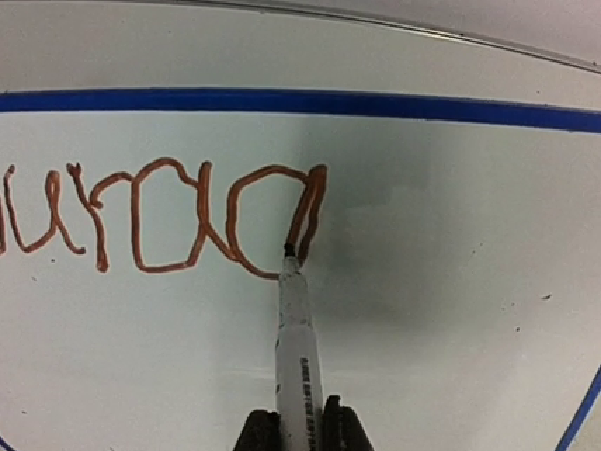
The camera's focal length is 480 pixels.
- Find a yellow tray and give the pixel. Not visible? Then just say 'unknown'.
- unknown
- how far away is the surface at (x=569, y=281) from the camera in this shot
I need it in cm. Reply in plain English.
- 14.0 centimetres or so.
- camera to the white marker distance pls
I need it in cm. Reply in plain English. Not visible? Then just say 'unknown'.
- Approximately 10.3 centimetres.
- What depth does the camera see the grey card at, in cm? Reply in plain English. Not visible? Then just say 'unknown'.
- unknown
